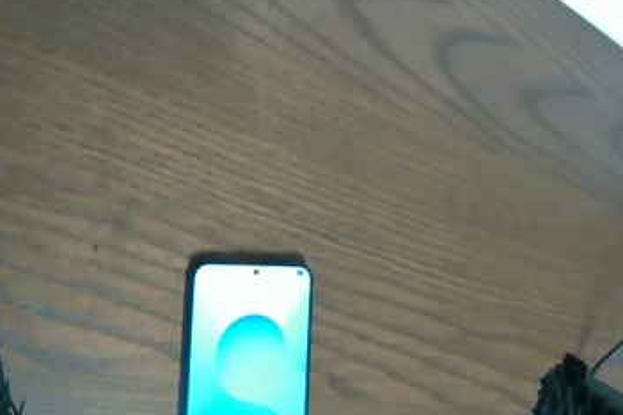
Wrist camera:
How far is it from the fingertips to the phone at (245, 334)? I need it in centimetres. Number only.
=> 21.3
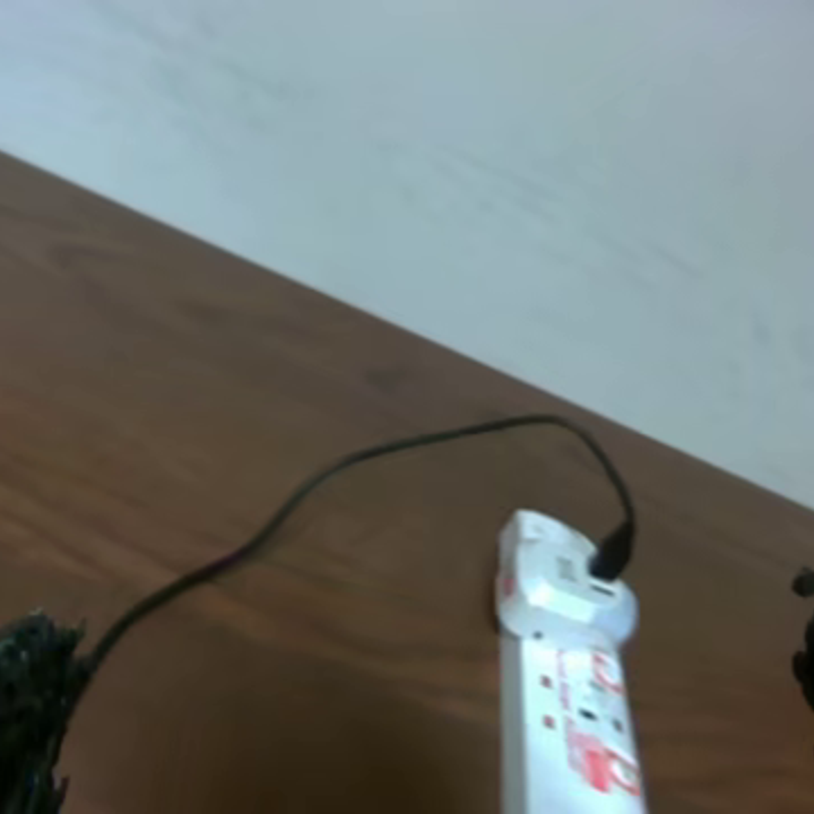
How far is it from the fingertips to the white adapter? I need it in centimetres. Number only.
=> 28.7
